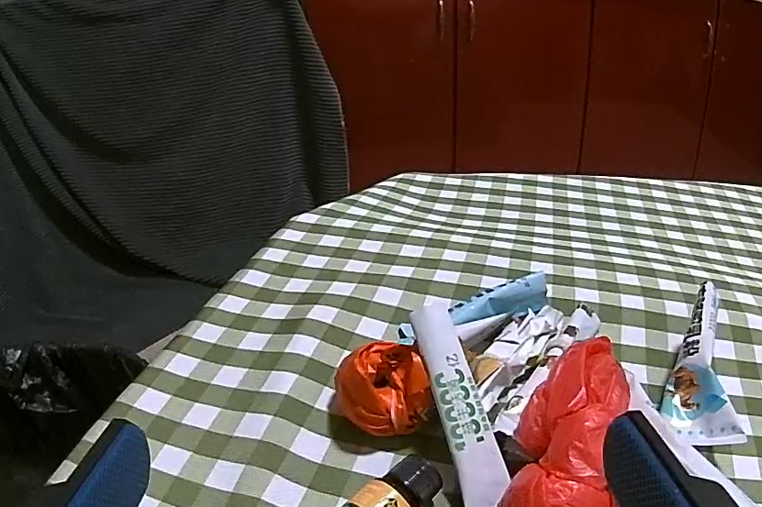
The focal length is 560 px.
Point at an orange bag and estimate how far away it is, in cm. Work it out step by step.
Location: (381, 387)
Edges: (378, 341), (388, 437)
Size in the image = sqrt((388 - 378)**2 + (437 - 341)**2) = 97 px
Physical size ~ 4.1 cm
Depth = focal length * physical size / size in the image = 560 * 4.1 / 97 = 23.7 cm
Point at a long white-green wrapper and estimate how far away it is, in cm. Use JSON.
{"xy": [464, 433], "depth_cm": 21.0}
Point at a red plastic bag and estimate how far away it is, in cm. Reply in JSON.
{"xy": [565, 460], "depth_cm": 17.2}
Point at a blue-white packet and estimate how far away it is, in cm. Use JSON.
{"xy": [698, 378], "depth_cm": 22.1}
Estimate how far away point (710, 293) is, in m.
0.254
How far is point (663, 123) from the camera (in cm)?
129.9
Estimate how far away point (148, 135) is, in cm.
124.8
